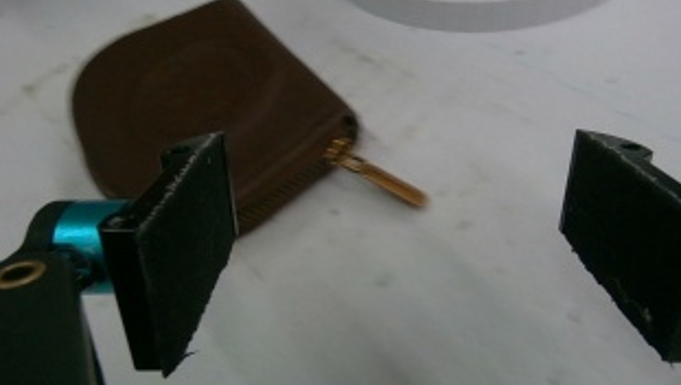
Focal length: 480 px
How much more depth does point (x=362, y=29) have than point (x=255, y=235)?
Answer: Point (x=362, y=29) sits deeper in the scene than point (x=255, y=235), by 55 millimeters.
How much more depth does point (x=491, y=141) have than point (x=677, y=318)?
Answer: Point (x=491, y=141) sits deeper in the scene than point (x=677, y=318), by 101 millimeters.
How much more depth does point (x=377, y=57) have than point (x=93, y=313)?
Answer: Point (x=377, y=57) sits deeper in the scene than point (x=93, y=313), by 49 millimeters.
Looking at this photo, what's the depth of point (x=395, y=79)?
Answer: Point (x=395, y=79) is at a depth of 198 millimeters.
Find the real distance, not the image one, between point (x=377, y=57) and point (x=491, y=141).
Answer: Point (x=491, y=141) lies at a distance from point (x=377, y=57) of about 67 millimeters.
